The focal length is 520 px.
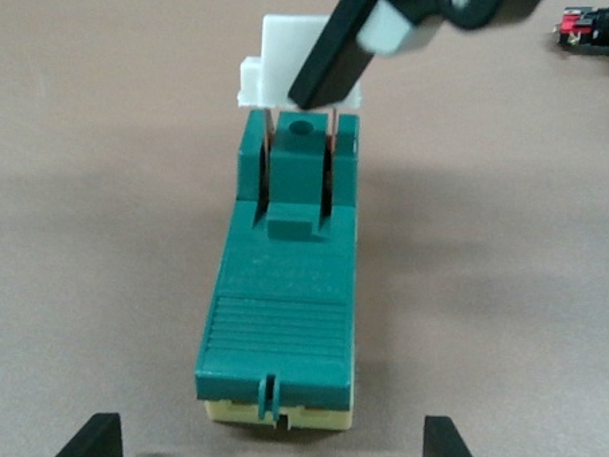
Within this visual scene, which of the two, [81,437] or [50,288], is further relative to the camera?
[50,288]

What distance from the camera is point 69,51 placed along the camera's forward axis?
327mm

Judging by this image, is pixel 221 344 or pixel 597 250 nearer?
pixel 221 344

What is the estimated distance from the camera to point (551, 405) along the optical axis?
16.3cm

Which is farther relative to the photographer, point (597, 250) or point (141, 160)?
point (141, 160)

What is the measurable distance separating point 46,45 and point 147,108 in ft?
0.351

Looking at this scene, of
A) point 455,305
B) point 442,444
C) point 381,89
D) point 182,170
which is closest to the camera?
point 442,444

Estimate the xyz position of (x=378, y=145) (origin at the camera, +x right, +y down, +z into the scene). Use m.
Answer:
(0.037, -0.041, 0.259)

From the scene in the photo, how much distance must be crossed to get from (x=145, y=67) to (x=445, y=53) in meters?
0.183

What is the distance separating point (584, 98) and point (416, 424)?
8.70 inches

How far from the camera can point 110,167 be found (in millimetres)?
247

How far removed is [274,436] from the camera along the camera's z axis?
0.512ft

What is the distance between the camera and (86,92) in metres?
0.294

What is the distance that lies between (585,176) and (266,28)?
0.542ft

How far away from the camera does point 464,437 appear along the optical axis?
0.509 feet

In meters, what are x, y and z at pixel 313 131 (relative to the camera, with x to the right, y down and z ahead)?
(0.003, -0.034, 0.186)

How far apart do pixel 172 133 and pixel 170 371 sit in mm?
136

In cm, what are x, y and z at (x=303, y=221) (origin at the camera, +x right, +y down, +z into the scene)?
(0.0, -0.2, 16.8)

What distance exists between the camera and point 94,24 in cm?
35.3

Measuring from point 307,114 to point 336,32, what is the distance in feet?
0.132

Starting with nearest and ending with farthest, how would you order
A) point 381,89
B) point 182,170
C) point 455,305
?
1. point 455,305
2. point 182,170
3. point 381,89

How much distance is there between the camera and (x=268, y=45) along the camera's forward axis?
0.562 ft

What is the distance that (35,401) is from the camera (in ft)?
0.538
